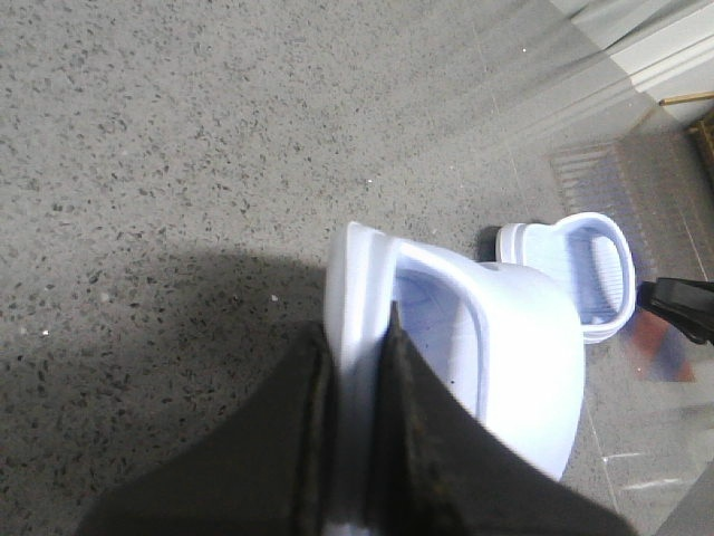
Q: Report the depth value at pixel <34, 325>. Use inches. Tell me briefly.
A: Around 6.5 inches.
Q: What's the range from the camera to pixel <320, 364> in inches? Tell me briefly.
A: About 4.1 inches.
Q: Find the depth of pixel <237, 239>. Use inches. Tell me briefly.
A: Roughly 9.1 inches from the viewpoint.
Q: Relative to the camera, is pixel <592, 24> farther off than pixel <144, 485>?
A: Yes
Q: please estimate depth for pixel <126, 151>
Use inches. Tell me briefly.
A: 8.2 inches.
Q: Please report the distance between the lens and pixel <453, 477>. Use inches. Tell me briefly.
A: Roughly 2.6 inches from the viewpoint.
